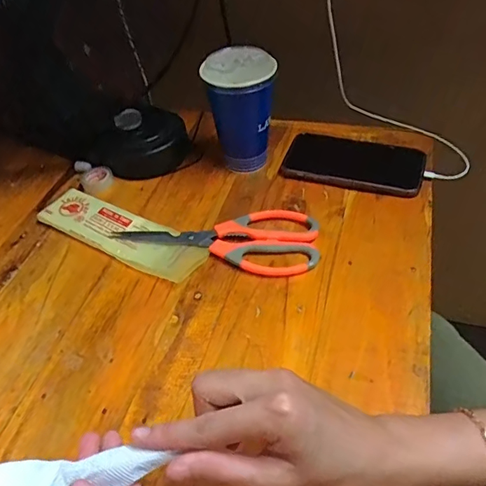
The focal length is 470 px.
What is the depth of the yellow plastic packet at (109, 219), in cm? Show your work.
Edge pixels: (48, 204), (197, 268)
Actual size parallel to the image plane ≈ 16.7 cm
Size in the image = √((197 - 48)² + (268 - 204)²) = 162 px
Depth = focal length × actual size / size in the image = 470 × 16.7 / 162 = 48.5 cm
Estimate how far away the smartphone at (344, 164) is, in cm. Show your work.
Edge pixels: (285, 154), (423, 175)
Actual size parallel to the image plane ≈ 15.9 cm
Size in the image = √((423 - 285)² + (175 - 154)²) = 140 px
Depth = focal length × actual size / size in the image = 470 × 15.9 / 140 = 53.4 cm
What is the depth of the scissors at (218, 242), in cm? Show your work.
Edge pixels: (109, 236), (318, 236)
Actual size parallel to the image plane ≈ 21.0 cm
Size in the image = 318 - 109 = 209 px
Depth = focal length × actual size / size in the image = 470 × 21.0 / 209 = 47.2 cm
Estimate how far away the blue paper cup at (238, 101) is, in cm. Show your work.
Edge pixels: (249, 45), (234, 170)
Actual size parallel to the image plane ≈ 13.8 cm
Size in the image = √((249 - 234)² + (170 - 45)²) = 126 px
Depth = focal length × actual size / size in the image = 470 × 13.8 / 126 = 51.5 cm
